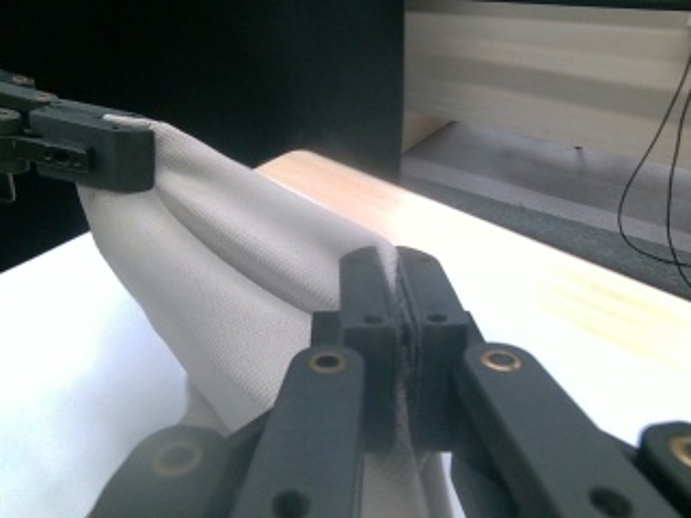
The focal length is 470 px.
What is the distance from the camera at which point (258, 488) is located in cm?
4.6

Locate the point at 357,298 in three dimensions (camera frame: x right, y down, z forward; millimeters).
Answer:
(2, 7, 87)

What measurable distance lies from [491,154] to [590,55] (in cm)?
69.2

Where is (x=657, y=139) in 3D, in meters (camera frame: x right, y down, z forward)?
(0.826, -0.317, 1.237)

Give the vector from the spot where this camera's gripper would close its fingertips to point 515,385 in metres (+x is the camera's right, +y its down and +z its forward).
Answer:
(0.015, 0.011, -0.049)

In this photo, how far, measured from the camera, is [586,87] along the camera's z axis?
4.215 ft

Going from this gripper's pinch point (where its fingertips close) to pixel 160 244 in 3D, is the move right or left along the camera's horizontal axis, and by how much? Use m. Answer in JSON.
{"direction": "left", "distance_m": 0.076}

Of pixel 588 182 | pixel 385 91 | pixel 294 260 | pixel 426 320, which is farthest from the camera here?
pixel 588 182

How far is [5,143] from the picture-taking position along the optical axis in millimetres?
161

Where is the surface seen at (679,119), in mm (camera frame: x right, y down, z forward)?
(845, -353, 1184)

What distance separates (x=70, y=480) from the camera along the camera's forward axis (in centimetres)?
27.6

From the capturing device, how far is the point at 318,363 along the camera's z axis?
69 millimetres

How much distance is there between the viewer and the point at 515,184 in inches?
67.46

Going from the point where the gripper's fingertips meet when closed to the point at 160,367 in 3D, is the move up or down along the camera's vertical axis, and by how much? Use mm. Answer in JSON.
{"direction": "down", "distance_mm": 72}

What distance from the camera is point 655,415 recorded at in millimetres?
270

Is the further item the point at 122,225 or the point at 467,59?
the point at 467,59

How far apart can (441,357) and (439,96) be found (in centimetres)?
165.1

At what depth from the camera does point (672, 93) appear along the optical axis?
1.164 m

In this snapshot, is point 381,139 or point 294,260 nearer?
point 294,260

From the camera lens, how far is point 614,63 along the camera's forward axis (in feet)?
3.973

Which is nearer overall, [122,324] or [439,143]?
[122,324]

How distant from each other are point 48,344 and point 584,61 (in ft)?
4.526

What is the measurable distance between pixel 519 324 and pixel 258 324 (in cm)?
23.8

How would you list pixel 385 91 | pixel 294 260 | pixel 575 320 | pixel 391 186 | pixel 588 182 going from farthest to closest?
1. pixel 588 182
2. pixel 385 91
3. pixel 391 186
4. pixel 575 320
5. pixel 294 260

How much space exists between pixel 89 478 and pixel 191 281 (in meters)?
0.190

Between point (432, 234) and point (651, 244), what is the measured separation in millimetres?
1232

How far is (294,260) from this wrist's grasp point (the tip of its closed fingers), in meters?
0.042
